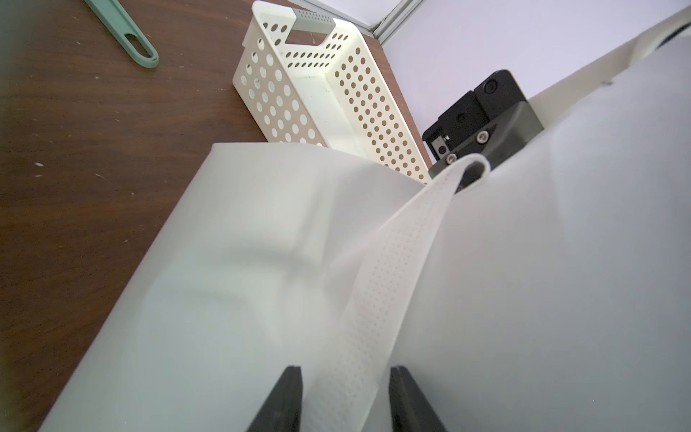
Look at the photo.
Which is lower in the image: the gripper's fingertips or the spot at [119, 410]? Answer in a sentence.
The spot at [119, 410] is lower in the image.
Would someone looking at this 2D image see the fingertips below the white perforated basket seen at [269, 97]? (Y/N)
Y.
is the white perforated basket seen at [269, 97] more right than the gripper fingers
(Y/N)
N.
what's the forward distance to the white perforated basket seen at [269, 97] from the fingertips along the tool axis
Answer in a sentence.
Along the tool axis, the white perforated basket seen at [269, 97] sits beyond the tool tip by 235 mm.
